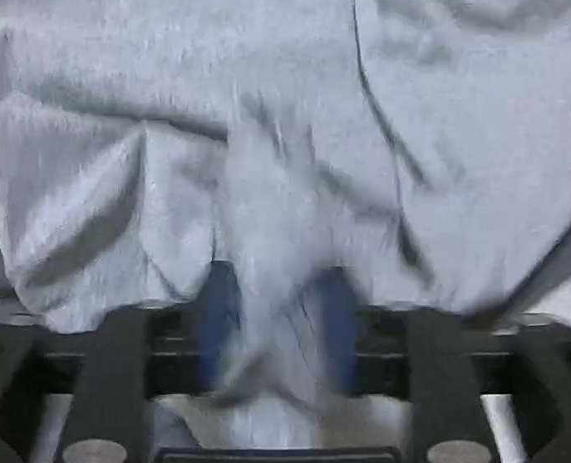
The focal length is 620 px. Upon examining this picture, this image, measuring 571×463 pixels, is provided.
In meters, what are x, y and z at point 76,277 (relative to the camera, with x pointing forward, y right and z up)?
(0.200, -0.070, -0.017)

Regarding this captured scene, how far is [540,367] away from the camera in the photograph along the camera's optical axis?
8.2 centimetres

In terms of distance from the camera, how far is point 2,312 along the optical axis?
0.21m

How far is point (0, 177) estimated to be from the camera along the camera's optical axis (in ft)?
0.62

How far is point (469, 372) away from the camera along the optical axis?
0.08 m

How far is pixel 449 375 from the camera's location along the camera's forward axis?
0.268 feet

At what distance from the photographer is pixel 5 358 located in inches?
3.24

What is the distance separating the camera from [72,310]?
198 mm

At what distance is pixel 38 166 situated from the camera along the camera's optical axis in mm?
198

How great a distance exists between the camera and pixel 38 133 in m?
0.20
